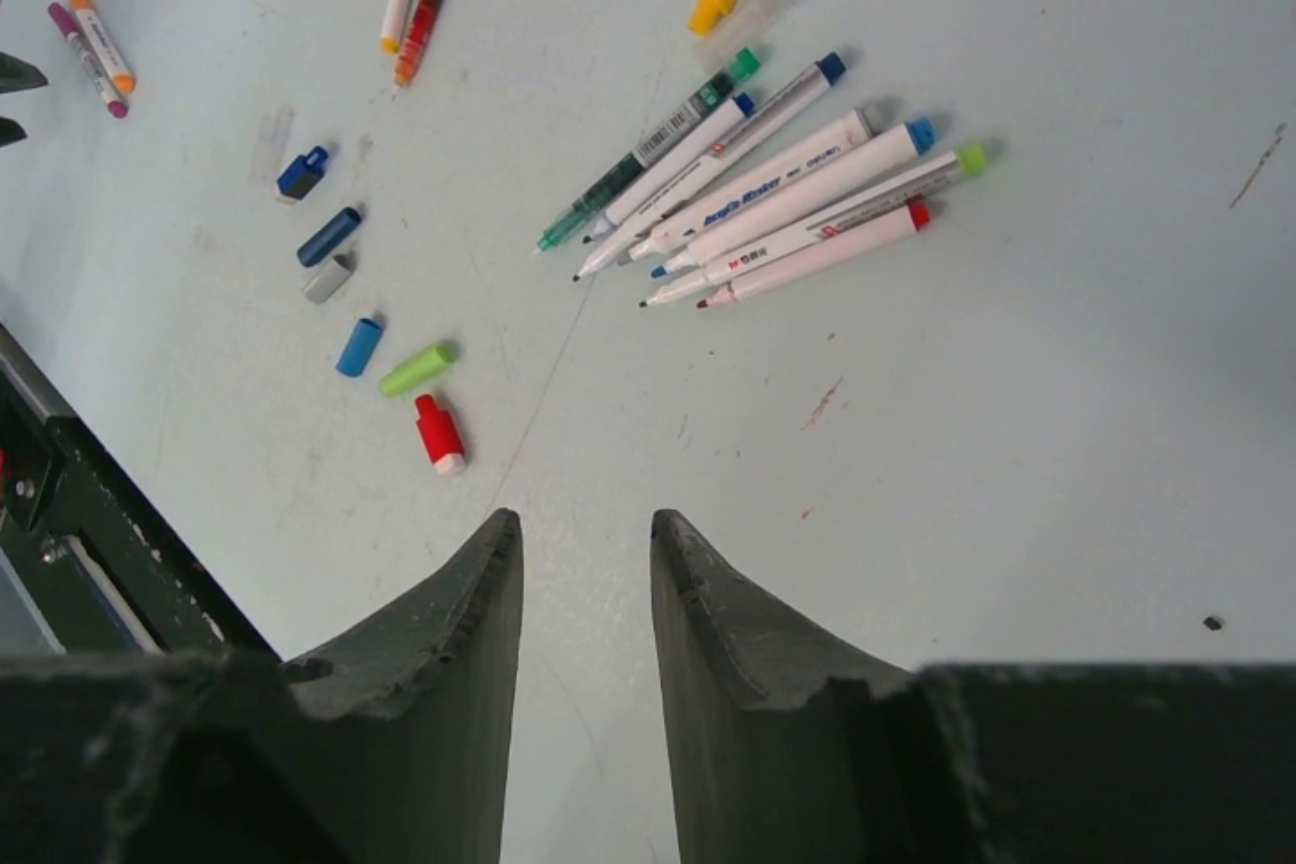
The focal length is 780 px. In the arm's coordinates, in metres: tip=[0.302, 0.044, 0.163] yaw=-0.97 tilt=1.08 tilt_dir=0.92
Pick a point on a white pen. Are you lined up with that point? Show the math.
White pen: at (891, 152)
Going straight down, the gripper lands at: (811, 519)
Error right in the image ≈ 0.036 m
Error up in the image ≈ 0.125 m
Image right, in the arm's axes = (cos(yaw), sin(yaw)) = (cos(-0.97), sin(-0.97)) = (0.565, -0.825)
Image up, in the arm's axes = (-sin(yaw), cos(yaw)) = (0.825, 0.565)
Move = error right · image right + error up · image up = 0.036 · (0.565, -0.825) + 0.125 · (0.825, 0.565) = (0.123, 0.041) m
Goal = tip + move = (0.302, 0.044) + (0.123, 0.041) = (0.425, 0.085) m
Distance to move = √(0.123² + 0.041²) = 0.130 m
Lined up (within 0.02 m)? 0.130 ≥ 0.02, so no
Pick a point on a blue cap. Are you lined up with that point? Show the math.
Blue cap: at (366, 332)
Going straight down, the gripper lands at: (811, 519)
Error right in the image ≈ -0.219 m
Error up in the image ≈ 0.096 m
Image right, in the arm's axes = (cos(yaw), sin(yaw)) = (cos(-0.97), sin(-0.97)) = (0.565, -0.825)
Image up, in the arm's axes = (-sin(yaw), cos(yaw)) = (0.825, 0.565)
Move = error right · image right + error up · image up = -0.219 · (0.565, -0.825) + 0.096 · (0.825, 0.565) = (-0.045, 0.235) m
Goal = tip + move = (0.302, 0.044) + (-0.045, 0.235) = (0.257, 0.279) m
Distance to move = √((-0.045)² + 0.235²) = 0.239 m
Lined up (within 0.02 m)? 0.239 ≥ 0.02, so no
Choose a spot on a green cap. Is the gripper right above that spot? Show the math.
Green cap: at (431, 360)
Going straight down, the gripper lands at: (811, 519)
Error right in the image ≈ -0.175 m
Error up in the image ≈ 0.076 m
Image right, in the arm's axes = (cos(yaw), sin(yaw)) = (cos(-0.97), sin(-0.97)) = (0.565, -0.825)
Image up, in the arm's axes = (-sin(yaw), cos(yaw)) = (0.825, 0.565)
Move = error right · image right + error up · image up = -0.175 · (0.565, -0.825) + 0.076 · (0.825, 0.565) = (-0.036, 0.187) m
Goal = tip + move = (0.302, 0.044) + (-0.036, 0.187) = (0.266, 0.231) m
Distance to move = √((-0.036)² + 0.187²) = 0.190 m
Lined up (within 0.02 m)? 0.190 ≥ 0.02, so no
